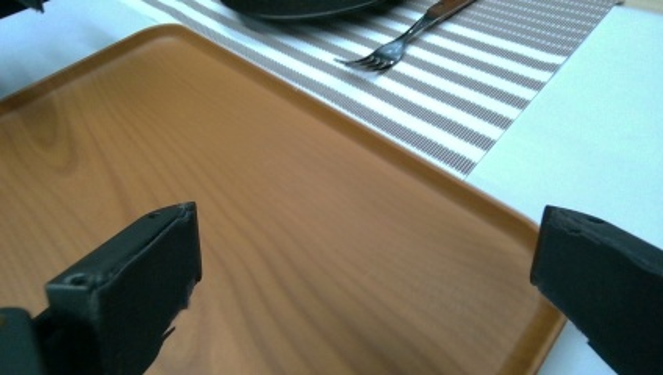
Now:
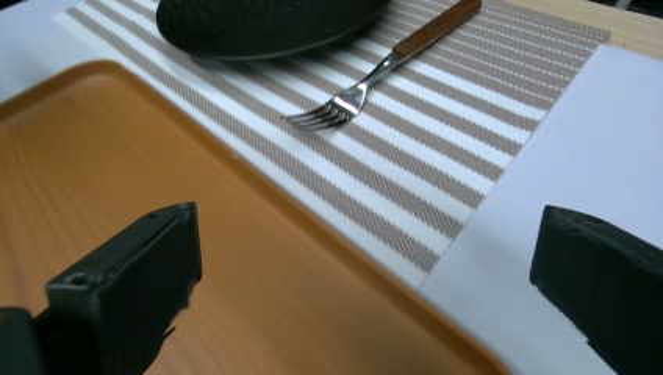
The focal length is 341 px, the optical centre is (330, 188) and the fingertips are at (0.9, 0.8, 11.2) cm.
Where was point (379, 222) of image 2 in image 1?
[422, 140]
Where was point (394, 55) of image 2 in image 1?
[427, 16]
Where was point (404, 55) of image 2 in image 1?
[436, 16]
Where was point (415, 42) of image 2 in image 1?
[446, 5]
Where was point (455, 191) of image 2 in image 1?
[487, 117]
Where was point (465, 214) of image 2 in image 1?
[496, 134]
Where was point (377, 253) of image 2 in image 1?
[423, 161]
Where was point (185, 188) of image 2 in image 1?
[252, 118]
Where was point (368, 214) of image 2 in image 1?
[412, 135]
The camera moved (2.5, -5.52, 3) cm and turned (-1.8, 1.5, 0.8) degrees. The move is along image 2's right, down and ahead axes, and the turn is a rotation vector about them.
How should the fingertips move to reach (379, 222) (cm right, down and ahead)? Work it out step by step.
Match in image 1: (422, 140)
Lens distortion: small
With the camera's turn undone = (422, 140) rotated by (1.8, -1.5, -0.8) degrees = (412, 128)
Shift in y = 128 - 222 = -94 px
Pixels from centre = 128 - 188 = -60 px
Depth = (focal length · move down - pixels from centre · move ahead) / shift = (341 · (-5.52) - (-60) · 3) / (-94) = (-1882.32 - (-180)) / (-94) = -1702.32 / (-94) = 18.1 cm
Right of the camera = (x - centre x) · depth / focal length = (379 - 330) · 18.1 / 341 = 2.6 cm
Down from the camera = (y - centre y) · depth / focal length = (222 - 188) · 18.1 / 341 = 1.8 cm
Offset = (right, down, depth) - fingertips = (2.6, 1.8, 18.1) - (0.9, 0.8, 11.2) = (1.7, 1.0, 6.9) cm
If I closed now, would that point be between the fingertips? no
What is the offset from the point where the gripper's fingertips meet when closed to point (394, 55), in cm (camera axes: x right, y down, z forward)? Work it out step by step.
Match in image 1: (427, 16)
Lens distortion: small
With the camera's turn undone = (427, 16) rotated by (1.8, -1.5, -0.8) degrees = (416, 2)
Shift in y = 2 - 55 = -53 px
Pixels from centre = 2 - 188 = -186 px
Depth = (focal length · move down - pixels from centre · move ahead) / shift = (341 · (-5.52) - (-186) · 3) / (-53) = (-1882.32 - (-558)) / (-53) = -1324.32 / (-53) = 25.0 cm
Right of the camera ≈ 4.8 cm
Down from the camera ≈ -9.8 cm
Offset = (right, down, depth) - fingertips = (4.8, -9.8, 25.0) - (0.9, 0.8, 11.2) = (3.9, -10.6, 13.8) cm
If I closed now, would that point be between the fingertips? no
